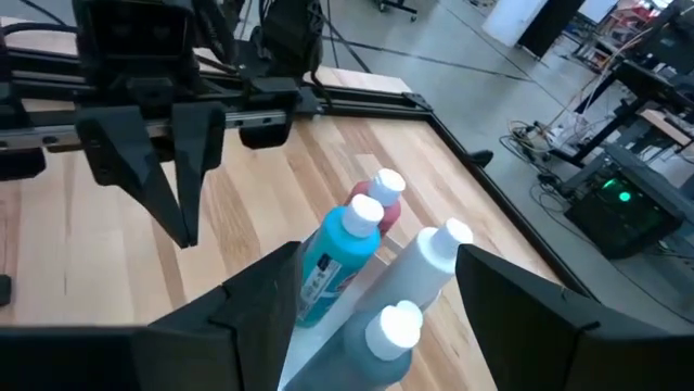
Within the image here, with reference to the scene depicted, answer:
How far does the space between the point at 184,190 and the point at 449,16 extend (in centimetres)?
625.4

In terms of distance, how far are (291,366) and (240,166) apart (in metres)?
0.27

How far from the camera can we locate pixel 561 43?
18.911 feet

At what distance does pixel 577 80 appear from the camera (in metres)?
5.35

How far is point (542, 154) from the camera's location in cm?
332.5

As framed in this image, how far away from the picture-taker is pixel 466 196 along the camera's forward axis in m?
0.67

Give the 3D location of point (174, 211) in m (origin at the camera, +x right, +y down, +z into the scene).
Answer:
(-0.089, 0.008, 0.180)

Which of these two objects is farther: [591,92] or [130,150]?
[591,92]

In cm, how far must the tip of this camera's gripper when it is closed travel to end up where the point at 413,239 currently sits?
21.5

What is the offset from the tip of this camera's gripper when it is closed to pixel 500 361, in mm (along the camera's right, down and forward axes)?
(25, 20, -27)

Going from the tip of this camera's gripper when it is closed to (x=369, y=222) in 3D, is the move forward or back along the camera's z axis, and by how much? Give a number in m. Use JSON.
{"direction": "forward", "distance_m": 0.157}

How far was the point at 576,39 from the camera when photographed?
559.6cm

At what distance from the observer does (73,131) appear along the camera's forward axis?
192mm

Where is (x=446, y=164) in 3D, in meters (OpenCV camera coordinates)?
(0.201, -0.065, 0.723)

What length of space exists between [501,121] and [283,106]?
3.70m

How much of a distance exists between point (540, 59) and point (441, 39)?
2372mm

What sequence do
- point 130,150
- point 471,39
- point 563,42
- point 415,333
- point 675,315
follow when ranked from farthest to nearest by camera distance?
point 563,42
point 471,39
point 675,315
point 415,333
point 130,150

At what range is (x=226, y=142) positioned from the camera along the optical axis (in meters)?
0.50

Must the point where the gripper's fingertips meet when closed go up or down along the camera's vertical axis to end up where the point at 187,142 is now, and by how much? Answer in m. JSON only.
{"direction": "up", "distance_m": 0.048}

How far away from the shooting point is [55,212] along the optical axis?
0.34 m

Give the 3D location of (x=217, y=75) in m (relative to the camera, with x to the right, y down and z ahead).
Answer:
(-0.211, -0.195, 0.568)

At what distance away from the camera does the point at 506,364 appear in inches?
3.13

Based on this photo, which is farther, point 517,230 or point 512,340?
point 517,230

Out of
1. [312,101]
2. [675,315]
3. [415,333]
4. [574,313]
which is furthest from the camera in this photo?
[675,315]

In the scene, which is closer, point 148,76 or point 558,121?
point 148,76

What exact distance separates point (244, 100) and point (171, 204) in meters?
0.09

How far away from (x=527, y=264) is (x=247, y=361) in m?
0.63
